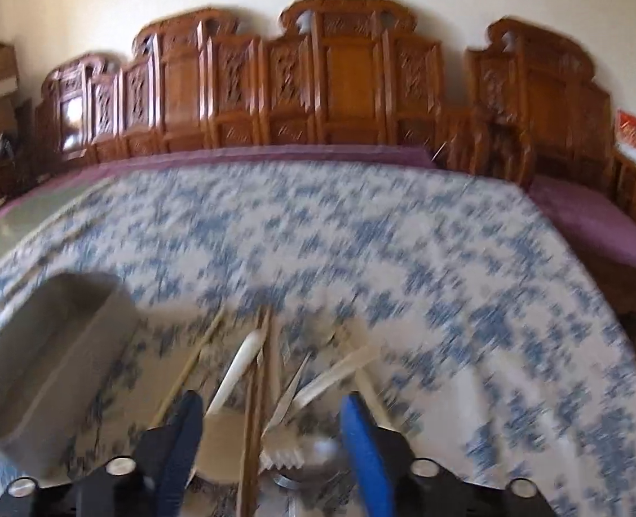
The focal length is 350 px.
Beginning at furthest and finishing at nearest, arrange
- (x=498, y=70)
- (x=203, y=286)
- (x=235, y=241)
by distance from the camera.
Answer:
(x=498, y=70) > (x=235, y=241) > (x=203, y=286)

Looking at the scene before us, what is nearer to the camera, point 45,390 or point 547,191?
point 45,390

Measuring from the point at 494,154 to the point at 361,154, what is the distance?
467mm

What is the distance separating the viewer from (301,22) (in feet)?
3.834

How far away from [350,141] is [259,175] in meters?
0.722

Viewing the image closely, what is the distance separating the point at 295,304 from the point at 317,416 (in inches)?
5.06

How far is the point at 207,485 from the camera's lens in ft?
0.591

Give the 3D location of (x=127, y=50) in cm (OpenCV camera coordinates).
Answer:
(-86.2, -107.3, 129.4)

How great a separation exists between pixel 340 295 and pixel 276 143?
1.130 metres

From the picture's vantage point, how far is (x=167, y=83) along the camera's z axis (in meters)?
1.314

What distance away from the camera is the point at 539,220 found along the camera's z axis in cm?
52.7

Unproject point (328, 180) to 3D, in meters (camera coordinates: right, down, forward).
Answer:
(0.021, -0.147, 0.640)

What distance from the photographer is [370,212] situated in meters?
0.515

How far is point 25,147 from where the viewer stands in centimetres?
139.0

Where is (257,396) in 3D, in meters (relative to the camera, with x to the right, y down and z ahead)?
(-0.040, 0.094, 0.221)

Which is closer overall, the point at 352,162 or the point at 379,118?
the point at 352,162

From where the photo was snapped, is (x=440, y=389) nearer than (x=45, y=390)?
No

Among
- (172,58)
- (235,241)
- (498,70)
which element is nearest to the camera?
(235,241)

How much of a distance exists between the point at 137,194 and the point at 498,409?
2.323 ft

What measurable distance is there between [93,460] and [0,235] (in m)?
0.764

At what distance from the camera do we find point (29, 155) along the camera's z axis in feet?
4.664

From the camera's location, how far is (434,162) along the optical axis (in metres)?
1.113

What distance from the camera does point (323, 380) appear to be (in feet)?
0.757
